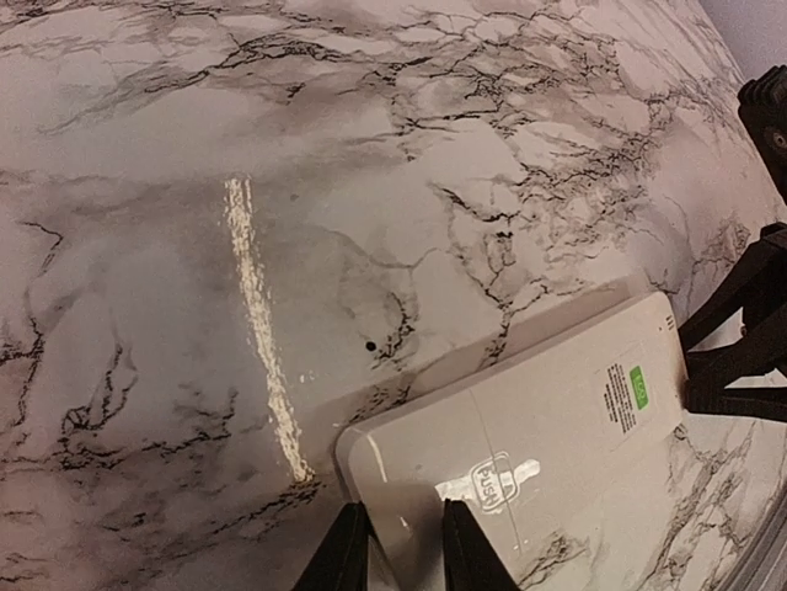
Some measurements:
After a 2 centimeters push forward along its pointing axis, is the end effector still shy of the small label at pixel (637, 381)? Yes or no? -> Yes.
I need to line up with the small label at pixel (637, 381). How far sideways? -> To be in line with the small label at pixel (637, 381), the fingertips should slide 8.2 centimeters to the right.
